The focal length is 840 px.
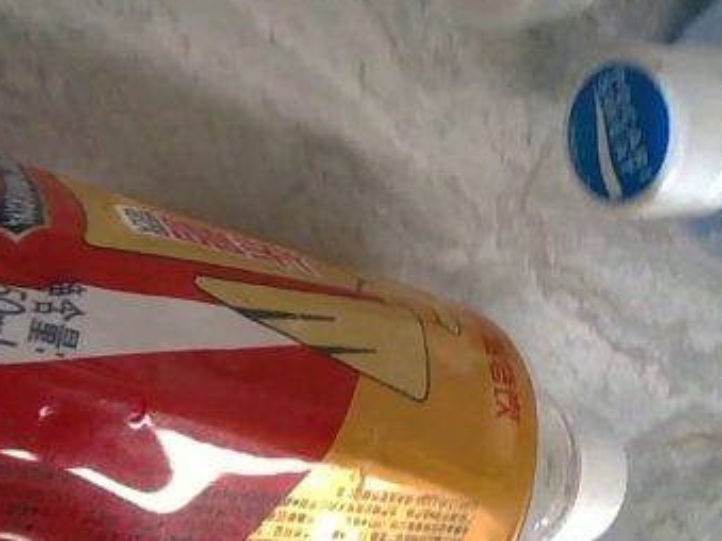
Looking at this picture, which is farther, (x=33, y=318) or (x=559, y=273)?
(x=559, y=273)

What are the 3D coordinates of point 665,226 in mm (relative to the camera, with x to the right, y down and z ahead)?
(78, -11, 209)

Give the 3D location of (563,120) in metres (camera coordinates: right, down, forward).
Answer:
(0.044, -0.033, 0.180)

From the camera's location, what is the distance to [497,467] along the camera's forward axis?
4.85 inches

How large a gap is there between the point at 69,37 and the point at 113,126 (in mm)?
15

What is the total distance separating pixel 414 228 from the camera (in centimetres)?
17.2

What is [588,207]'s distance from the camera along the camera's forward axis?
194mm

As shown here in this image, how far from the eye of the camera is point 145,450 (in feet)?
0.31

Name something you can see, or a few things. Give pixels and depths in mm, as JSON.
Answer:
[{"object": "red-yellow bottle", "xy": [201, 463], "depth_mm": 98}]

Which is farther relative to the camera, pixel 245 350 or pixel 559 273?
pixel 559 273

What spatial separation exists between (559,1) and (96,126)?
7.3cm

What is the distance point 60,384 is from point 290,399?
0.090 feet

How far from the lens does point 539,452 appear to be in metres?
0.14

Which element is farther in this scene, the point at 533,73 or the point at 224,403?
the point at 533,73

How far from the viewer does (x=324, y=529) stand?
0.358 feet

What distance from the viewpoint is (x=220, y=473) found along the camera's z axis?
0.10 meters

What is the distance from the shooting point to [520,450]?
5.00 inches
